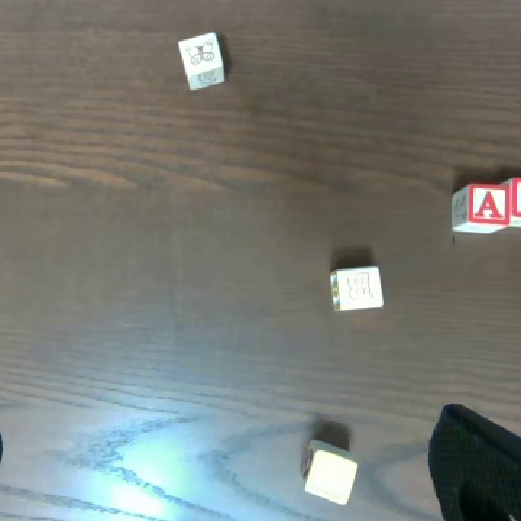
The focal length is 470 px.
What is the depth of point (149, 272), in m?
0.39
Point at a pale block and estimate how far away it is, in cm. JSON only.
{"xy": [330, 468], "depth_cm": 32.8}
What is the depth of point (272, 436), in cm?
36.2
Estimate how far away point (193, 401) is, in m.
0.37
